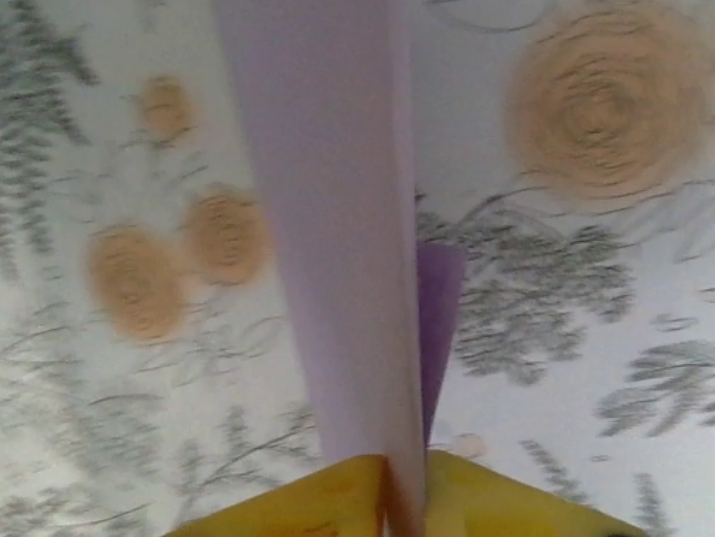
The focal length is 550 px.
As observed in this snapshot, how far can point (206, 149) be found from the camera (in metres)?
0.158

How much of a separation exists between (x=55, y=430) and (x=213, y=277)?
10.9cm

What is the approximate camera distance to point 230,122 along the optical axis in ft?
0.500

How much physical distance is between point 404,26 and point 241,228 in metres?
0.070

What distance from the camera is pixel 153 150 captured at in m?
0.165

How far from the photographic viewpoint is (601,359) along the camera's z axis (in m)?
0.127

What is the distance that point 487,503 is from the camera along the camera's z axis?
0.232ft

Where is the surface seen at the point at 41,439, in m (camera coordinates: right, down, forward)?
(-0.126, 0.069, 0.226)

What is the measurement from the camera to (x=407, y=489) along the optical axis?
8.0 centimetres

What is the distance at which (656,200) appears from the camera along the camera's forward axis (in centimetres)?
11.4

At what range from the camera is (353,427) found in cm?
16.2

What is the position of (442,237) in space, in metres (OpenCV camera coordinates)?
(0.021, -0.008, 0.136)

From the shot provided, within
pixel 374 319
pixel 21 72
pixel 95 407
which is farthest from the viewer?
pixel 95 407

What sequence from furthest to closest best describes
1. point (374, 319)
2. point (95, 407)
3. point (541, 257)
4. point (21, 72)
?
point (95, 407), point (21, 72), point (374, 319), point (541, 257)

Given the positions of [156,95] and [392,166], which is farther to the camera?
[156,95]

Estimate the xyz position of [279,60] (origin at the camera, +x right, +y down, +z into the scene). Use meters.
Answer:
(-0.020, -0.053, 0.142)

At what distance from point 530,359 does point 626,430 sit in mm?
28

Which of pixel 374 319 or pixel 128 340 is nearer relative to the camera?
pixel 374 319

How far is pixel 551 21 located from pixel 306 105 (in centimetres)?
6.2

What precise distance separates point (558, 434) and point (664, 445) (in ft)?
0.080

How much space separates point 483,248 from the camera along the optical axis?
0.434 ft

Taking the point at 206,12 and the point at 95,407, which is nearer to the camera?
the point at 206,12

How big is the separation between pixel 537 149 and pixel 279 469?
12.6 centimetres
